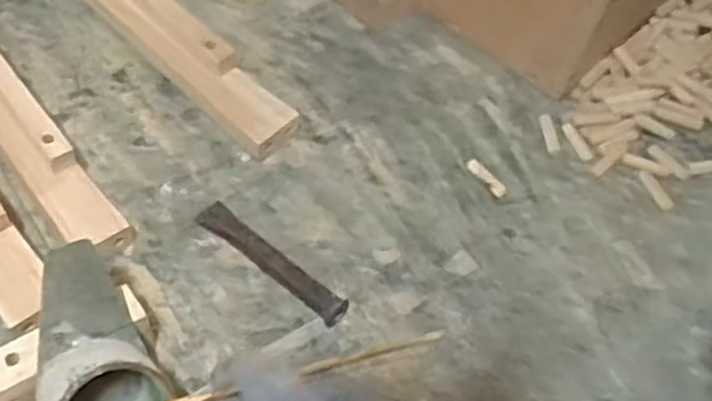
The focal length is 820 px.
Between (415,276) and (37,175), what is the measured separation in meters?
0.310

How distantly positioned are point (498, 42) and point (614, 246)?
222 millimetres

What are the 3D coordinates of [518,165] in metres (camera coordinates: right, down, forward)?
(0.134, -0.029, 0.722)

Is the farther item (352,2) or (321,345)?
(352,2)

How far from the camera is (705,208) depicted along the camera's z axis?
0.732 meters

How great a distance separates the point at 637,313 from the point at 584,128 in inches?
6.60

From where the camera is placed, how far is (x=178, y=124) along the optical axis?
710 mm

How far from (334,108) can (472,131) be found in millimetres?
122

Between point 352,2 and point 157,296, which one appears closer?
point 157,296

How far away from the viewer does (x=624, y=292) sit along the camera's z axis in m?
0.679

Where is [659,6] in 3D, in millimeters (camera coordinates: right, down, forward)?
(284, -185, 837)

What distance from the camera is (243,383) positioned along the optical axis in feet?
1.195

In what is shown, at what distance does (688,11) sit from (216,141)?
464 millimetres

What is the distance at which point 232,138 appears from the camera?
69.5cm

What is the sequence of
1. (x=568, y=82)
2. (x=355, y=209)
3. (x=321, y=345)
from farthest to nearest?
(x=568, y=82) → (x=355, y=209) → (x=321, y=345)

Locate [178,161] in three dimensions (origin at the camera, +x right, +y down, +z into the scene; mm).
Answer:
(-153, -33, 684)

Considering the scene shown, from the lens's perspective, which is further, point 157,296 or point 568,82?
point 568,82

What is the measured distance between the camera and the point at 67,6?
0.769 meters

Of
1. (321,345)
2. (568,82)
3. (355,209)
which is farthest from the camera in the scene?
(568,82)

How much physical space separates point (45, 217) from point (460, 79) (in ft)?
1.281

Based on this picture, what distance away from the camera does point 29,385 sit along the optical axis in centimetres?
51.6

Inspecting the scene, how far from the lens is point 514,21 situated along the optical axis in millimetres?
771

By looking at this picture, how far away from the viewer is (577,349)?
64.1 cm
